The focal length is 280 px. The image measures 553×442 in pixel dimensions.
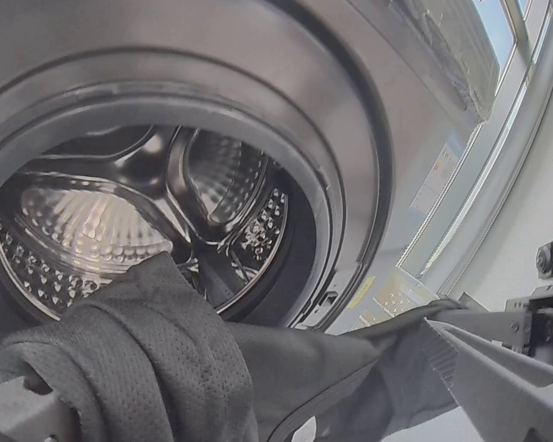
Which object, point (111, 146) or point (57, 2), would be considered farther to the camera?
point (111, 146)

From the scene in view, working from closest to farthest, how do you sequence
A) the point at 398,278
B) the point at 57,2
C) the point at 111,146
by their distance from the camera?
the point at 57,2, the point at 111,146, the point at 398,278

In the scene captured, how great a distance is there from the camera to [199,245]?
22.75 inches

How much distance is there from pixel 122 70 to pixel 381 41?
16.9cm

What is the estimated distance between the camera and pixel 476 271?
187.6 centimetres

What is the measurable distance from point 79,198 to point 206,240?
264mm

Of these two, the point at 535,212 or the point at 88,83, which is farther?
the point at 535,212

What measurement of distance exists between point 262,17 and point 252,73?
3.3 centimetres

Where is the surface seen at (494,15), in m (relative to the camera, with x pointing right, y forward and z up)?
(1.313, 1.079, 1.195)

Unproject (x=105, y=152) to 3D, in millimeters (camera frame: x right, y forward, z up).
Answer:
(-264, 376, 100)

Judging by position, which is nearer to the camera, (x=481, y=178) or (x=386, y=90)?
(x=386, y=90)

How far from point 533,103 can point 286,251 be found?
90.06 inches

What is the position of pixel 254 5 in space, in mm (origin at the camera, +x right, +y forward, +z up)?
(-13, 124, 118)

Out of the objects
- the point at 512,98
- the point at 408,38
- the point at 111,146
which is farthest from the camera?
the point at 512,98

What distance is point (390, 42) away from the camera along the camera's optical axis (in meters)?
0.166

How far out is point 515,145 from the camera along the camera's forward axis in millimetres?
1510

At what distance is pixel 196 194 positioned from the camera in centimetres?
51.4

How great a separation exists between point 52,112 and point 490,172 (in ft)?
7.405

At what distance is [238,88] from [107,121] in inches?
3.00

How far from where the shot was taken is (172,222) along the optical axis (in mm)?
516

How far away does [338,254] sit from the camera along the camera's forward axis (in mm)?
300

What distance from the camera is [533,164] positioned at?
1.564 metres

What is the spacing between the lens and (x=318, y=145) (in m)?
0.201
